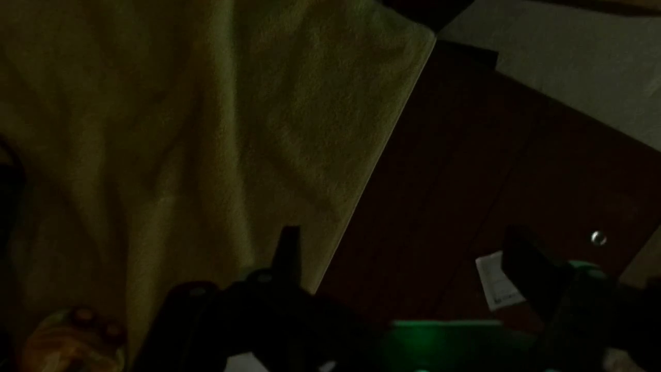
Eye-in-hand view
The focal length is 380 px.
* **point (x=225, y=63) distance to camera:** 44.4 centimetres.
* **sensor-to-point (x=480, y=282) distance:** 50.8 centimetres.
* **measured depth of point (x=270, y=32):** 44.4 centimetres.
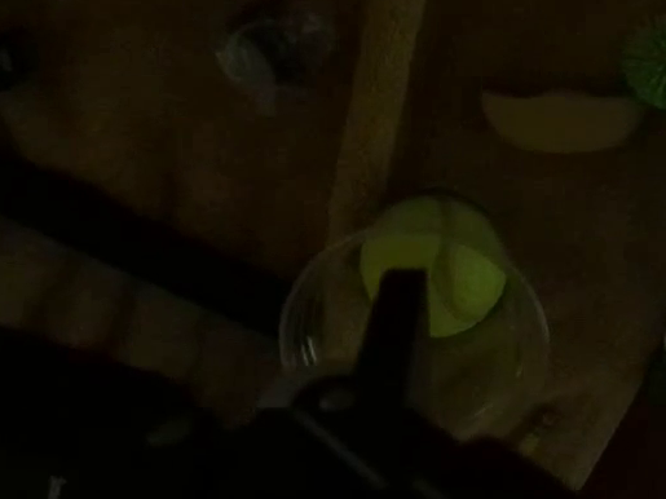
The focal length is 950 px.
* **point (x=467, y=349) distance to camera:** 44.4 centimetres.
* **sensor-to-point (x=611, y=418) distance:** 46.2 centimetres.
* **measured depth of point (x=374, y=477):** 10.1 centimetres.
